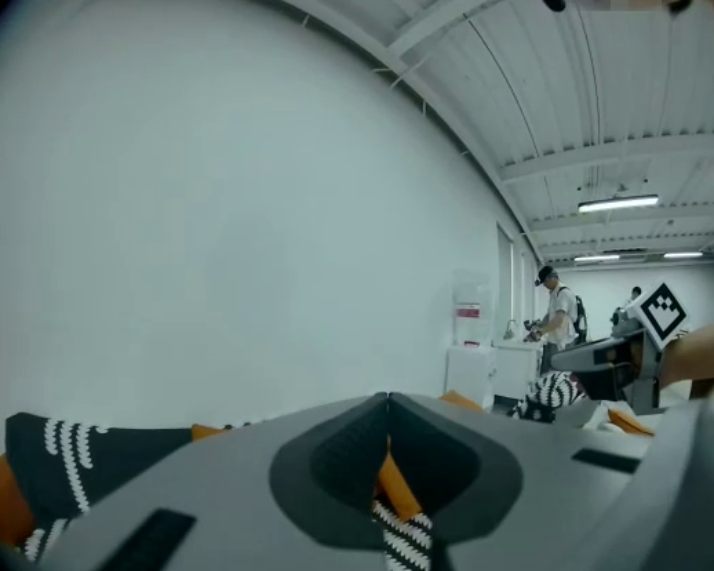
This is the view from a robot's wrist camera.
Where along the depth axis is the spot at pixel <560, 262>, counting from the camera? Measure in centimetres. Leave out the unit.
400.6
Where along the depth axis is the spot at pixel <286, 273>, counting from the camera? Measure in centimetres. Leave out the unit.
76.1
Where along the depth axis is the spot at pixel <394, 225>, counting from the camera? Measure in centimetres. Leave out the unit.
112.1
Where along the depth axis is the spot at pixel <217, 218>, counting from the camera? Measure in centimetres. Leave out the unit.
62.8
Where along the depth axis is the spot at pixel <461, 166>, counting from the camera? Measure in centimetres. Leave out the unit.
175.9
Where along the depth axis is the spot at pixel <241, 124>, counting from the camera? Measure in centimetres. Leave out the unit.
66.4
